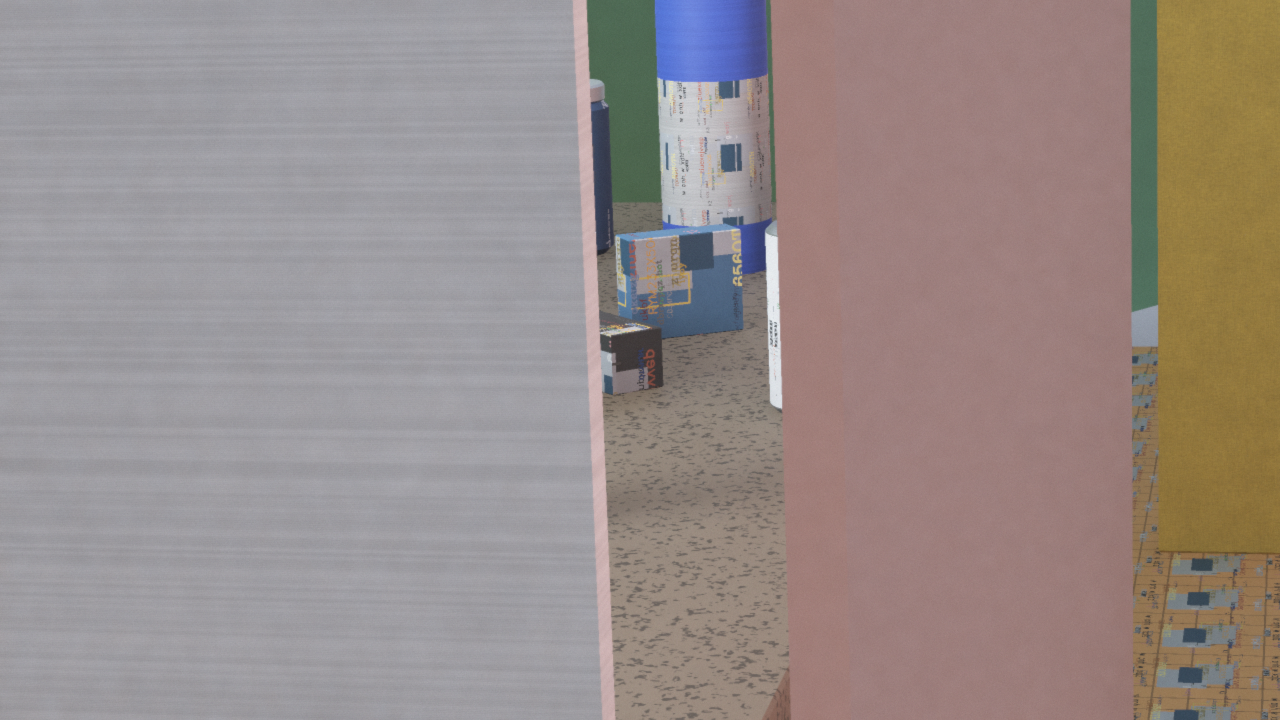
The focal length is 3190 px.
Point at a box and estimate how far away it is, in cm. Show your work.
Location: (682, 279)
Edge pixels: (617, 284), (741, 279)
Size in pixels = √((741 - 617)² + (284 - 279)²) = 124 px
Real size ≈ 9.2 cm
Distance = focal length · real size / size in pixels = 3190 · 9.2 / 124 = 236.7 cm
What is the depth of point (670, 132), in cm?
252.5
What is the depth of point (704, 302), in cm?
230.9
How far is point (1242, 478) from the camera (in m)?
5.087
